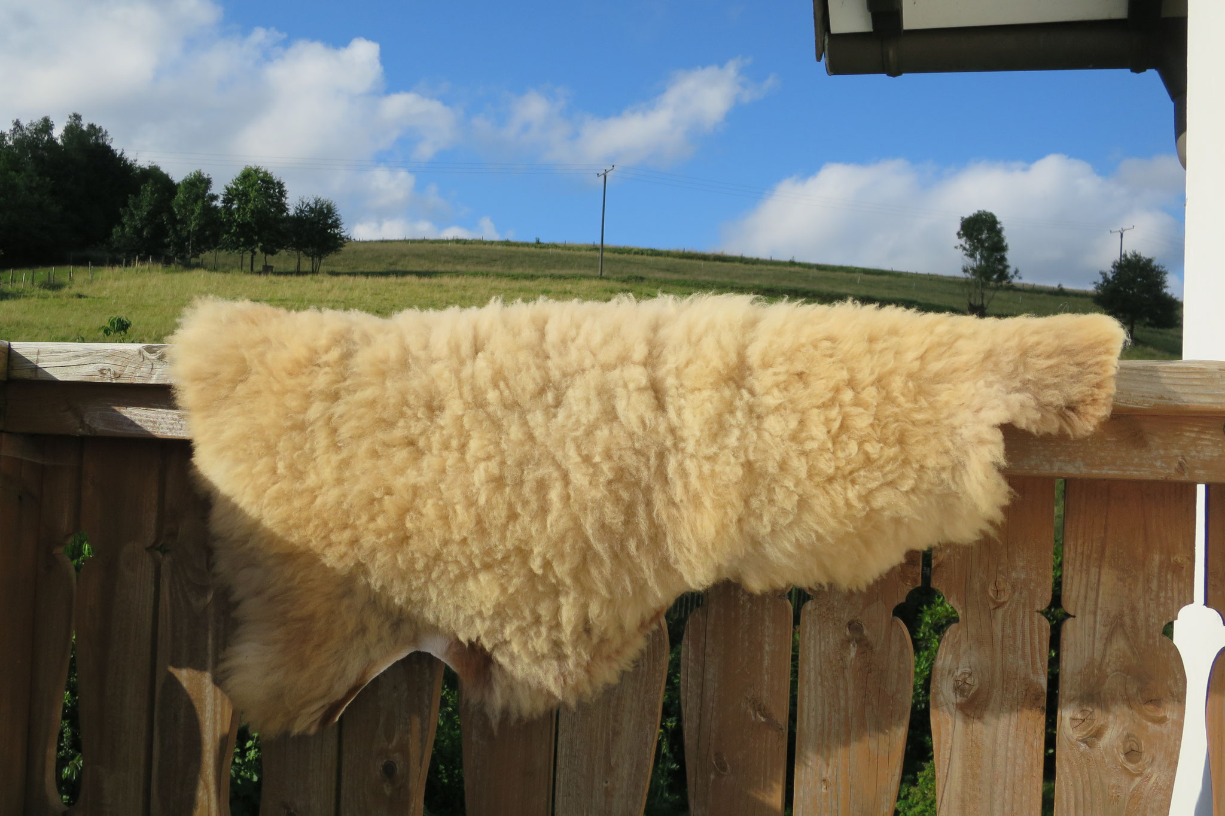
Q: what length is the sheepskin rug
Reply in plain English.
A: Best guess, 1060 mm.
